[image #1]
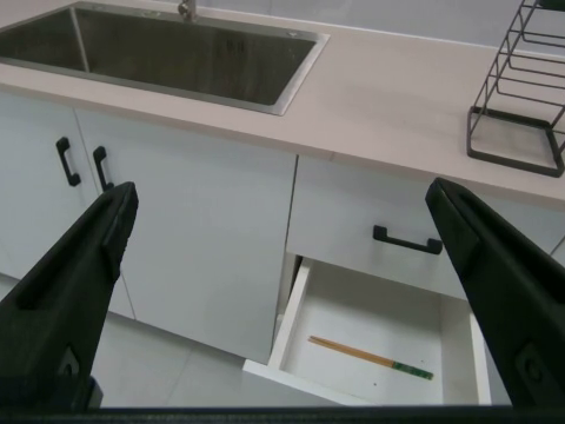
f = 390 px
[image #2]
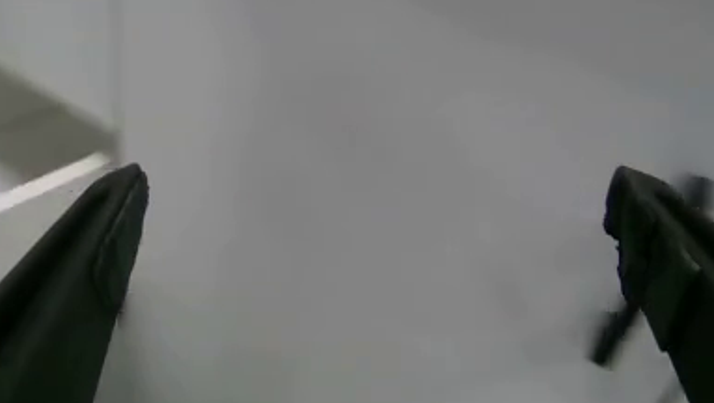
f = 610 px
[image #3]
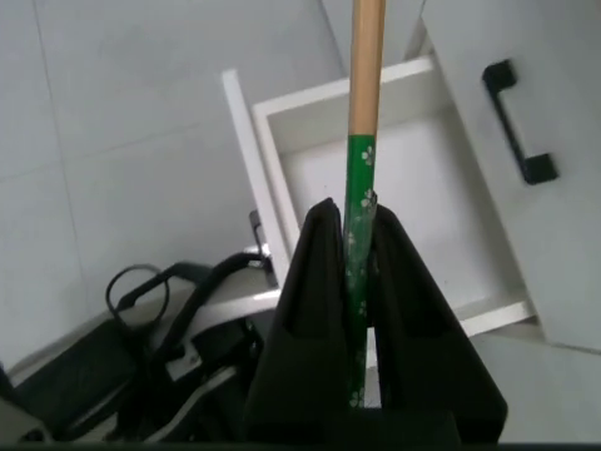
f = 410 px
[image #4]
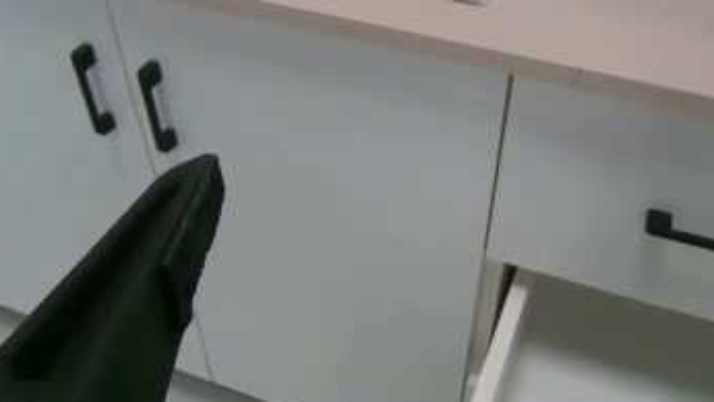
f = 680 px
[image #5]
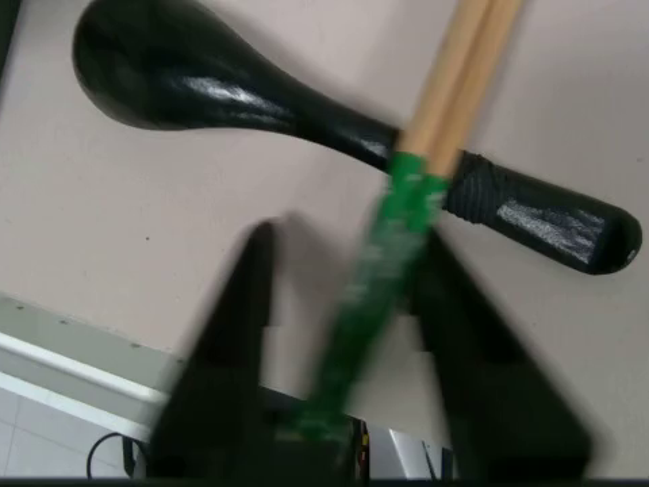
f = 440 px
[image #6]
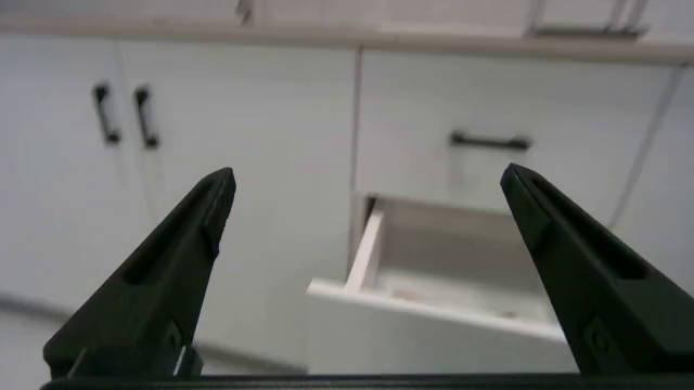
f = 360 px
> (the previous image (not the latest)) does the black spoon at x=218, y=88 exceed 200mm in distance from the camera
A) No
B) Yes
A
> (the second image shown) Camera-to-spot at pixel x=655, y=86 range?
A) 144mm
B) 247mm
B
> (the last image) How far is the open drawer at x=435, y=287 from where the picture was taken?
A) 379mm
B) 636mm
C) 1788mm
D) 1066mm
B
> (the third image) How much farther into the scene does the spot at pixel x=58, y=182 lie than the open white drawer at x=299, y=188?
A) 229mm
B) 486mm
B
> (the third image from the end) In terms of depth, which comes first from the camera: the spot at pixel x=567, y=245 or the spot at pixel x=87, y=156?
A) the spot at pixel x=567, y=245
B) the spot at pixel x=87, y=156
A
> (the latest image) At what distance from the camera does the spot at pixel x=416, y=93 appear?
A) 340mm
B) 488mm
B
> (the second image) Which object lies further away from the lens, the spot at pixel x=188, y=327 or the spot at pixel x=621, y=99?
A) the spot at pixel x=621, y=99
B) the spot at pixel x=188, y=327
B
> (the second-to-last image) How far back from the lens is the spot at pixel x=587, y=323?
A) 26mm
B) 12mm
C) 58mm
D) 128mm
D
